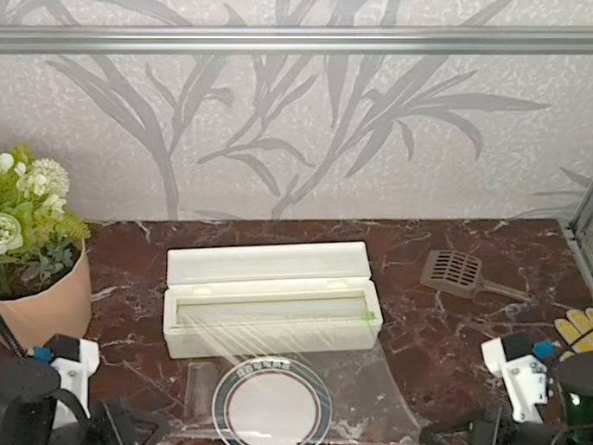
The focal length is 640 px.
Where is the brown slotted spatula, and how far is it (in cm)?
(443, 269), 114.7 cm
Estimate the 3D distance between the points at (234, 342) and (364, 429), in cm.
25.0
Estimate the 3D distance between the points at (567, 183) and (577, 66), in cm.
25.7
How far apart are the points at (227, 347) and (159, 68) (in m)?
0.471
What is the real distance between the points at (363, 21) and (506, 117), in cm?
32.4
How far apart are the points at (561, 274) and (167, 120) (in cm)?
76.3
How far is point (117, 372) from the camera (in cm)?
102.9
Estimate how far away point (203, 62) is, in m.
1.017
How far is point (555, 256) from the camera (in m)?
1.193
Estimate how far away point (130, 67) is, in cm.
102.2
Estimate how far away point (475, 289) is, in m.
1.123
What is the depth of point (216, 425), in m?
0.941
